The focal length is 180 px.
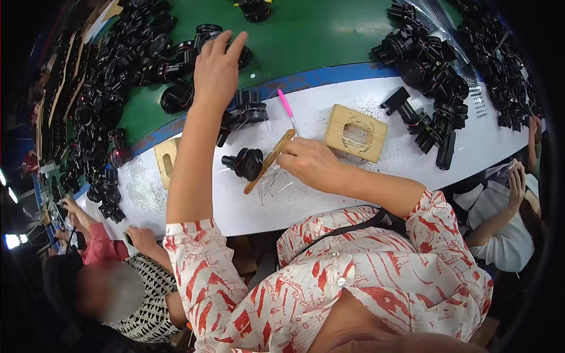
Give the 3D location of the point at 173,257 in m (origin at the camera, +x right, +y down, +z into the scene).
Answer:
(-0.149, 0.111, 0.212)

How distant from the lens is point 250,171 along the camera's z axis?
359mm

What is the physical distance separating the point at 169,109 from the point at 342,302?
0.515 meters

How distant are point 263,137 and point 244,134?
0.045 meters

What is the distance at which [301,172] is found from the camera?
0.290 meters

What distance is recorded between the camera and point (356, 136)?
352 mm

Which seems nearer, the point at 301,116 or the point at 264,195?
the point at 301,116

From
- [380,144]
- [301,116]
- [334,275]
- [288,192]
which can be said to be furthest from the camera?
[288,192]

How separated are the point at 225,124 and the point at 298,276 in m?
0.299

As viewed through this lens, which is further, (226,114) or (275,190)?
(275,190)

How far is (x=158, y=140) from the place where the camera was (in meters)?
0.417

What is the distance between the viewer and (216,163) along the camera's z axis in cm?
41.2

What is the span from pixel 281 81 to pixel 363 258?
1.160ft

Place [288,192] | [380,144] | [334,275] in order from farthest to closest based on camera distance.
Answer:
[288,192], [380,144], [334,275]

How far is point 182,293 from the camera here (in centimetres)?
18.5

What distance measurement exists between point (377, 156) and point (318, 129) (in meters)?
0.135

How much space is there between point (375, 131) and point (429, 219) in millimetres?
197

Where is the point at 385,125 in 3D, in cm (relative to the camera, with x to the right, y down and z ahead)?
(21.8, -10.9, 30.4)

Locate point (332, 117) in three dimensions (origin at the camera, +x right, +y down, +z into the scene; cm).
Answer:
(10.4, -11.6, 31.5)

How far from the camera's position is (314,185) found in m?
0.294

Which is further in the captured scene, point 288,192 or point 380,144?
point 288,192

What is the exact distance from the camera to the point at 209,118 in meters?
0.245

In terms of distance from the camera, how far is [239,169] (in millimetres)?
343
